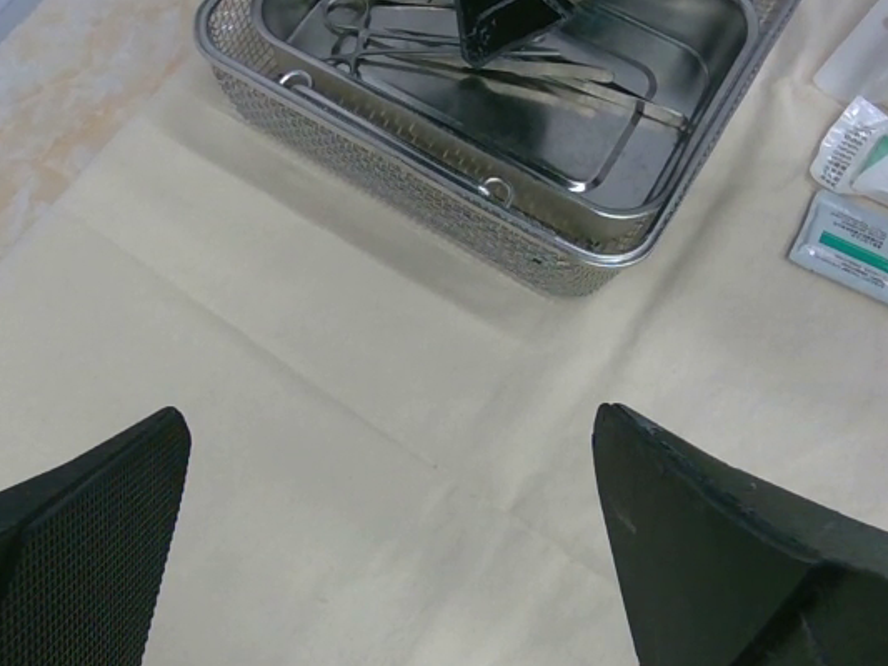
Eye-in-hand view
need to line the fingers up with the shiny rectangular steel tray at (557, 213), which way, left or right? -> right
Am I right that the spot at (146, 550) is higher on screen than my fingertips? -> no
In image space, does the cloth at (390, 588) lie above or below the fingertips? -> below
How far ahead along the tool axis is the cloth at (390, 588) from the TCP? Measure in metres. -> 0.043
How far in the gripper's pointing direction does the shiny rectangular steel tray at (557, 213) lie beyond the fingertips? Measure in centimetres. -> 18.0
